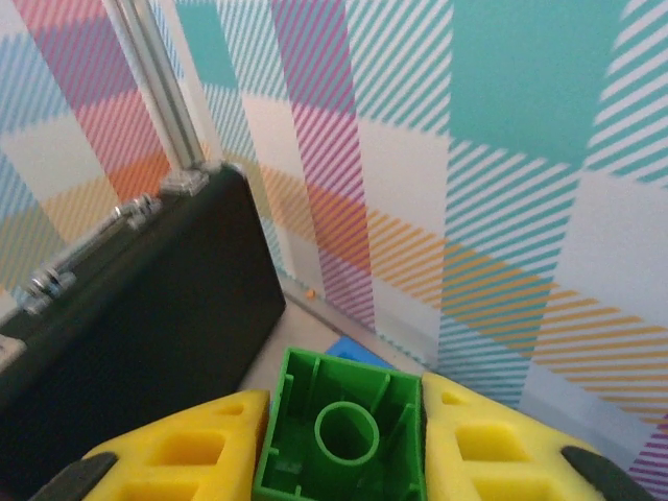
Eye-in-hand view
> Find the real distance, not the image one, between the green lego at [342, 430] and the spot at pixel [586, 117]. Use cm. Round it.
about 21cm
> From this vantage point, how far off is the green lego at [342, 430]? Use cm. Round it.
about 10cm
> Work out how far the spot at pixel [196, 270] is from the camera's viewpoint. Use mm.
about 344mm
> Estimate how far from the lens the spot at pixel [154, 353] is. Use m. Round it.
about 0.31m
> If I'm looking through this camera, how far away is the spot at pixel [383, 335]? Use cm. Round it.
about 49cm
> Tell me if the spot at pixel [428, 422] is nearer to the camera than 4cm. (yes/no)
no
